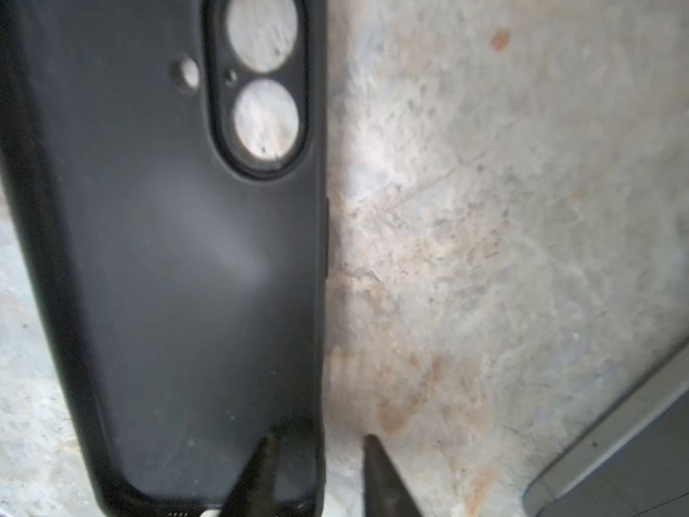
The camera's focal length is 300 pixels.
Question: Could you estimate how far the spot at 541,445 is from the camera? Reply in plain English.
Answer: 10.0 cm or so.

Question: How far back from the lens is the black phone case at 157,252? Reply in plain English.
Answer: It's roughly 7.7 cm from the lens.

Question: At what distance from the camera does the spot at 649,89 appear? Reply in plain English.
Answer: 7.8 cm or so.

